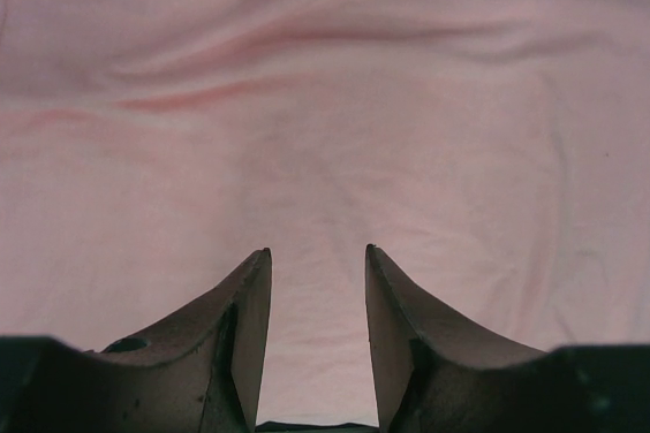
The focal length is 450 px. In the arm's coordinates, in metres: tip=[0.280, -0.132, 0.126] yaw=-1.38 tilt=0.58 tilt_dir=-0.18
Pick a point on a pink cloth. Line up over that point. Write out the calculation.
Pink cloth: at (180, 98)
Going straight down, the gripper lands at: (270, 169)
Error right in the image ≈ -0.045 m
Error up in the image ≈ 0.041 m
Image right, in the arm's axes = (cos(yaw), sin(yaw)) = (cos(-1.38), sin(-1.38)) = (0.190, -0.982)
Image up, in the arm's axes = (-sin(yaw), cos(yaw)) = (0.982, 0.190)
Move = error right × image right + error up × image up = -0.045 × (0.190, -0.982) + 0.041 × (0.982, 0.190) = (0.032, 0.052) m
Goal = tip + move = (0.280, -0.132) + (0.032, 0.052) = (0.312, -0.080) m
Length of the move = √(0.032² + 0.052²) = 0.061 m
Lined up already (within 0.02 m)? 0.061 ≥ 0.02, so no
